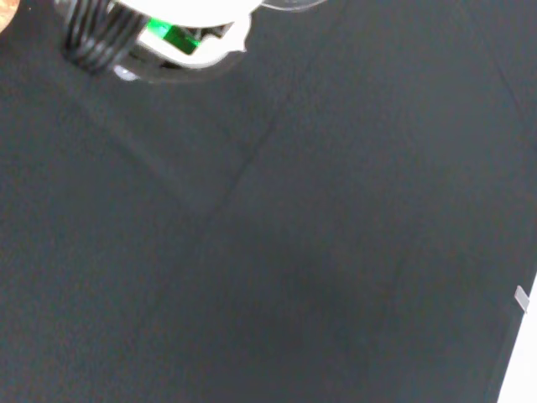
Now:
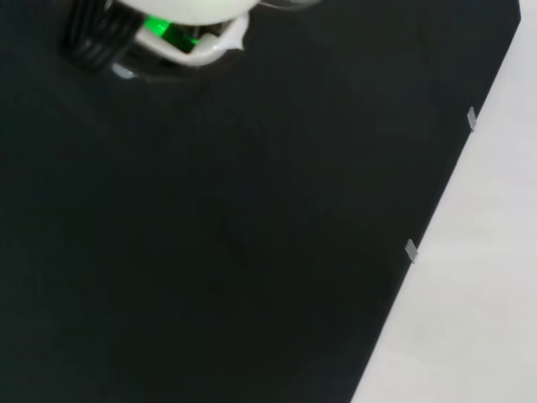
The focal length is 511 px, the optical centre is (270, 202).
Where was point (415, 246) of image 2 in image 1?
[526, 294]
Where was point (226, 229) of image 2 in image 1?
[308, 279]
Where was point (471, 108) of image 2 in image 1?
out of view
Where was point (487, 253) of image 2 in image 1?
out of view
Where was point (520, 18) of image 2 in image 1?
out of view
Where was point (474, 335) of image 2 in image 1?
out of view
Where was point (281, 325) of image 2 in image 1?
[382, 389]
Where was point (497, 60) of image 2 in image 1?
out of view
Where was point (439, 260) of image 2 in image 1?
out of view
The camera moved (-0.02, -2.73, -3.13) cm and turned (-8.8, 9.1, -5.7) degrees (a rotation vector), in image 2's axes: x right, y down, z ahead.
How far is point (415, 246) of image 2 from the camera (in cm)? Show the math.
Same point in image 1: (526, 294)
Lens distortion: small
With the camera's turn undone = (526, 294) rotated by (8.8, -9.1, 5.7) degrees = (422, 230)
Parallax in y = 230 − 246 = -16 px
Pixels from centre = 230 − 202 = 28 px
Depth = (focal length × move down − pixels from centre × move ahead) ÷ parallax = (511 × (-2.73) − 28 × (-3.13)) ÷ (-16) = (-1395.03 − (-87.64)) ÷ (-16) = -1307.39 ÷ (-16) = 81.7 cm
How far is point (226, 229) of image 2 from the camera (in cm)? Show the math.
Same point in image 1: (308, 279)
Lens distortion: small
With the camera's turn undone = (308, 279) rotated by (8.8, -9.1, 5.7) degrees = (223, 199)
Parallax in y = 199 − 229 = -30 px
Pixels from centre = 199 − 202 = -3 px
Depth = (focal length × move down − pixels from centre × move ahead) ÷ parallax = (511 × (-2.73) − (-3) × (-3.13)) ÷ (-30) = (-1395.03 − 9.39) ÷ (-30) = -1404.42 ÷ (-30) = 46.8 cm
